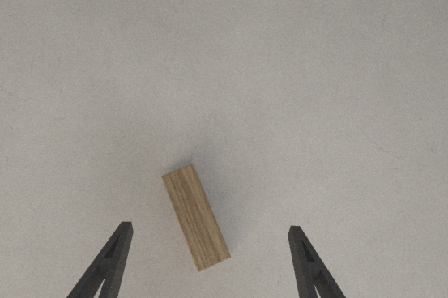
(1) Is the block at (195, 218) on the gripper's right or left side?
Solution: left
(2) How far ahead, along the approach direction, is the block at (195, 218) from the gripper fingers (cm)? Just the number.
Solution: 10.2
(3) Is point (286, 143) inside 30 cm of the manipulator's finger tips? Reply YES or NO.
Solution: YES
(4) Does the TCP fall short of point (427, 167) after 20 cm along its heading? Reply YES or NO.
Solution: NO
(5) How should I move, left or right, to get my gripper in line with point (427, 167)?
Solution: right
